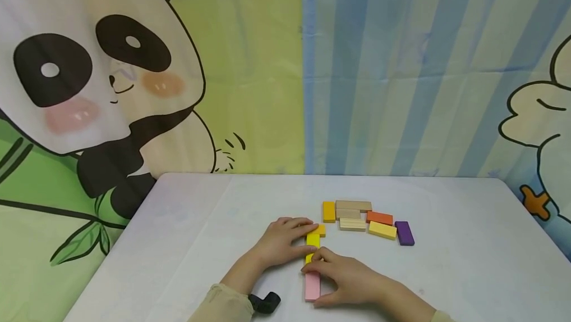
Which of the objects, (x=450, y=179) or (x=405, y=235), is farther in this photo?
(x=450, y=179)

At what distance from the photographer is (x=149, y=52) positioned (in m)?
0.564

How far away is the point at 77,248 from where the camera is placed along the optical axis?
54.6cm

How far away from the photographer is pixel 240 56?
538 mm

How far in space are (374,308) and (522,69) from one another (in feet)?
2.048

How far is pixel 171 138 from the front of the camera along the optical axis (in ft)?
2.389

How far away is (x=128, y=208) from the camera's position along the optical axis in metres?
0.696

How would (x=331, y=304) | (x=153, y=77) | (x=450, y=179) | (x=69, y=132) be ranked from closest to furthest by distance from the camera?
(x=331, y=304) → (x=69, y=132) → (x=153, y=77) → (x=450, y=179)

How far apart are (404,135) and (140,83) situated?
0.659 m

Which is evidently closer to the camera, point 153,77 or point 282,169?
point 153,77

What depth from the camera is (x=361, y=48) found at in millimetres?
510

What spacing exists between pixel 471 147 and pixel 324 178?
40.2 centimetres

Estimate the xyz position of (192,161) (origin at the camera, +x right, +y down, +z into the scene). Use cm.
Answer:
(-27.1, -0.1, 77.8)

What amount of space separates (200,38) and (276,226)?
472 millimetres

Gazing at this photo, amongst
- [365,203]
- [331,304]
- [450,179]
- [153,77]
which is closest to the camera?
[331,304]

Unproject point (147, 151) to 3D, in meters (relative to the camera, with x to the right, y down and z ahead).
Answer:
(-0.396, -0.032, 0.765)

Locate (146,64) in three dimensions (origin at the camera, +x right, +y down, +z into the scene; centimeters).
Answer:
(-31.0, -24.1, 58.7)

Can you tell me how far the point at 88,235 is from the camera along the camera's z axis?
1.842 feet

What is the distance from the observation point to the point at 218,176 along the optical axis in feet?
2.606

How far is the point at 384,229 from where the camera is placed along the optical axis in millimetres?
615

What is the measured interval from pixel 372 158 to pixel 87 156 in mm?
684

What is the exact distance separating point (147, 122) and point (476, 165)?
0.903 m

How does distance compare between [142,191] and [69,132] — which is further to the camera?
[142,191]
